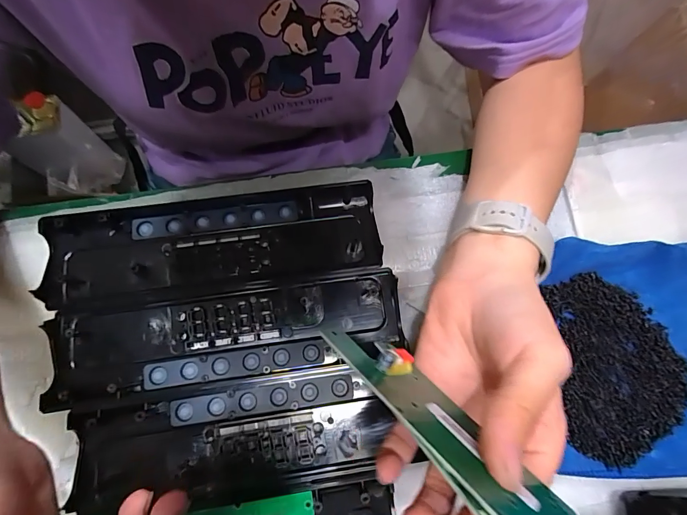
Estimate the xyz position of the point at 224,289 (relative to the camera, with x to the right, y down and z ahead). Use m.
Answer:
(-0.090, 0.025, 0.284)

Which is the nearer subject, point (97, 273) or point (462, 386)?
point (462, 386)

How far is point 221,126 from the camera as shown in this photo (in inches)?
11.61

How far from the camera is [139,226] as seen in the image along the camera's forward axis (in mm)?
291

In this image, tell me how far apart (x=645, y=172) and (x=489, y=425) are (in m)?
0.31

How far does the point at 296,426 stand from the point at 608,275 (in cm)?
26.4

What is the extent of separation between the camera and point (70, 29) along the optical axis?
0.21m

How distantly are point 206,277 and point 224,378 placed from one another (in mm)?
76

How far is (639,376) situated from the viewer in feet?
0.91

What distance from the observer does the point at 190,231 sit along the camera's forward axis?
0.961 ft

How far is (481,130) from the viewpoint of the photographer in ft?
0.96

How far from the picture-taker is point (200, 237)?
0.958ft

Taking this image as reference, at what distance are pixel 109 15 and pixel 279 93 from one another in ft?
0.37

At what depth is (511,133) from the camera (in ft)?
0.87

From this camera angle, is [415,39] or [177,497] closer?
[177,497]

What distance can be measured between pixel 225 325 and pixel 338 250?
10.2 cm

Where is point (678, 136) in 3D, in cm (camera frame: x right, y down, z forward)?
(29.7, -10.7, 33.2)

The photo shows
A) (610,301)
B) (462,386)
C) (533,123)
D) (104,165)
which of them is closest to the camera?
(462,386)

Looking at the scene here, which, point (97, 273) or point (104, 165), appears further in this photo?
point (104, 165)

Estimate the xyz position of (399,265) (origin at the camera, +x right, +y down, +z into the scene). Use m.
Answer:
(0.044, 0.006, 0.296)

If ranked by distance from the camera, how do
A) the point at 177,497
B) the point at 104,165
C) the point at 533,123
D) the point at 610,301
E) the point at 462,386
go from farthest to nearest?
the point at 104,165, the point at 610,301, the point at 533,123, the point at 462,386, the point at 177,497

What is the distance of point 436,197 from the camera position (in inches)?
12.25

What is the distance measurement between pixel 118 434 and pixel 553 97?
38.3 cm
